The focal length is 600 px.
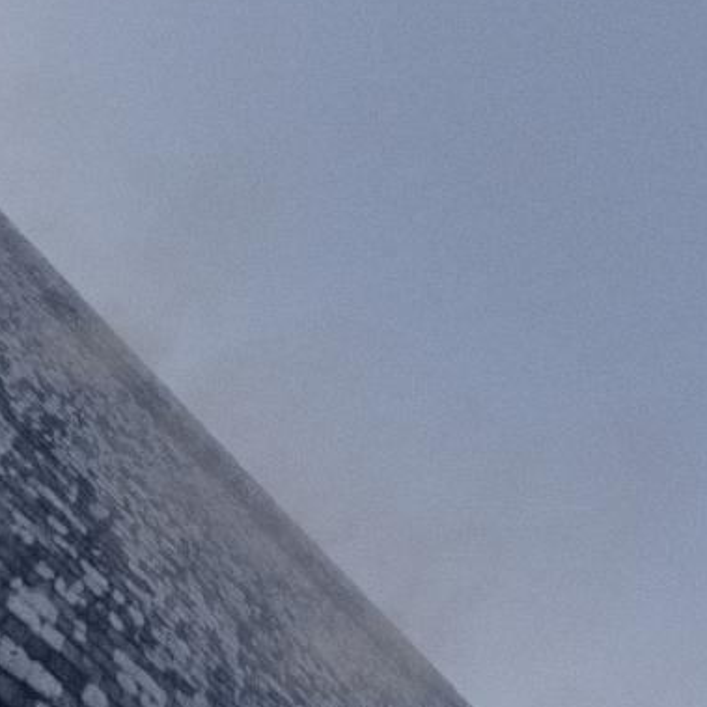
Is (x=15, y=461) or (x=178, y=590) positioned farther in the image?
(x=178, y=590)

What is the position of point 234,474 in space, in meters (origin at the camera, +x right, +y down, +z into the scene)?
(-2.95, 2.90, 14.14)

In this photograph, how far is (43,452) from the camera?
8.28 metres

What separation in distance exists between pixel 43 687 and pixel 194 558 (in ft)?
14.4

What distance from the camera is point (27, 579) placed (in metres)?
6.50

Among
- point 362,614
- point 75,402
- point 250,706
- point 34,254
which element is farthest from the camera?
point 362,614

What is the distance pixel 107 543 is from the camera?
8.26m

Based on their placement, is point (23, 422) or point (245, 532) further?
point (245, 532)

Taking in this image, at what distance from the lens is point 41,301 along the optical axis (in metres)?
11.5

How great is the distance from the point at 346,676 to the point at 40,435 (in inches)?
313

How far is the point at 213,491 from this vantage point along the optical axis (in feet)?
42.2

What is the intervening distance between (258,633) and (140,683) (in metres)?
3.61

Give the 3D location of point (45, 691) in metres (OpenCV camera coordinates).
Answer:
(-3.17, 3.45, 5.85)

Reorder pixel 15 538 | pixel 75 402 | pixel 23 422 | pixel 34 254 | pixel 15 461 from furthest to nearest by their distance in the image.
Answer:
pixel 34 254
pixel 75 402
pixel 23 422
pixel 15 461
pixel 15 538

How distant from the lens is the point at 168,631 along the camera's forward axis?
27.0ft

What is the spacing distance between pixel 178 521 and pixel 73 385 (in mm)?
3126

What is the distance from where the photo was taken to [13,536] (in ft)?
22.0

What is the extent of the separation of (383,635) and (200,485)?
6.81 m

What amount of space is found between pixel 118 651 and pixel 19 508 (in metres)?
2.14

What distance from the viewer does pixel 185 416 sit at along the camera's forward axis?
13.7 metres

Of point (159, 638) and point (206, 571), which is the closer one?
point (159, 638)

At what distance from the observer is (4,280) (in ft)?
34.8

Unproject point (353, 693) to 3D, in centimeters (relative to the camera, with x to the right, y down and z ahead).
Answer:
(-11, 670, 1214)
